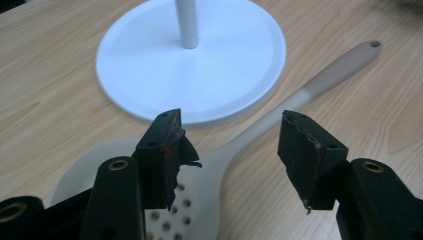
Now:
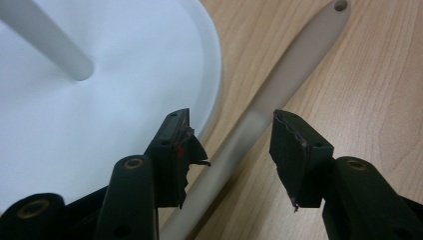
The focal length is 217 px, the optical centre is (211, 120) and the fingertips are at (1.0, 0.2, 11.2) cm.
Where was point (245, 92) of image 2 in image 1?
[297, 82]
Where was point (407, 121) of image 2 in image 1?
[413, 126]
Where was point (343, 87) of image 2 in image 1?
[368, 95]
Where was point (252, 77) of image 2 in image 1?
[303, 75]
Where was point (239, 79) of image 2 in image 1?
[294, 74]
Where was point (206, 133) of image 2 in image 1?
[263, 101]
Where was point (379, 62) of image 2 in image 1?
[398, 86]
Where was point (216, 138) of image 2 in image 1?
[271, 104]
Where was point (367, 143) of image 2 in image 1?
[380, 132]
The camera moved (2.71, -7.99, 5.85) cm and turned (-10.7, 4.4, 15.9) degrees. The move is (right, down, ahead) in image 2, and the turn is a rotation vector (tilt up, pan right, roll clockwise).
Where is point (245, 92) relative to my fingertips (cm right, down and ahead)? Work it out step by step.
In image 1: (297, 82)
Lens distortion: small
Without the rotation = (297, 82) rotated by (10.7, -4.4, -15.9) degrees = (263, 19)
Shift in y = 19 - 92 = -73 px
Pixels from centre = 19 - 120 = -101 px
Depth = (focal length * move down - pixels from centre * move ahead) / shift = (217 * (-7.99) - (-101) * 5.85) / (-73) = (-1733.83 - (-590.85)) / (-73) = -1142.98 / (-73) = 15.7 cm
Right of the camera = (x - centre x) * depth / focal length = (245 - 211) * 15.7 / 217 = 2.5 cm
Down from the camera = (y - centre y) * depth / focal length = (92 - 120) * 15.7 / 217 = -2.0 cm
Offset = (right, down, depth) - fingertips = (2.5, -2.0, 15.7) - (1.0, 0.2, 11.2) = (1.5, -2.2, 4.5) cm
Is that point where the fingertips would close? no
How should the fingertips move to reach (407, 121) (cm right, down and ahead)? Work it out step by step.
In image 1: (413, 126)
Lens distortion: small
Without the rotation = (413, 126) rotated by (10.7, -4.4, -15.9) degrees = (379, 35)
Shift in y = 35 - 121 = -86 px
Pixels from centre = 35 - 120 = -85 px
Depth = (focal length * move down - pixels from centre * move ahead) / shift = (217 * (-7.99) - (-85) * 5.85) / (-86) = (-1733.83 - (-497.25)) / (-86) = -1236.58 / (-86) = 14.4 cm
Right of the camera = (x - centre x) * depth / focal length = (407 - 211) * 14.4 / 217 = 13.0 cm
Down from the camera = (y - centre y) * depth / focal length = (121 - 120) * 14.4 / 217 = 0.1 cm
Offset = (right, down, depth) - fingertips = (13.0, 0.1, 14.4) - (1.0, 0.2, 11.2) = (12.0, -0.1, 3.2) cm
Is that point where the fingertips would close? no
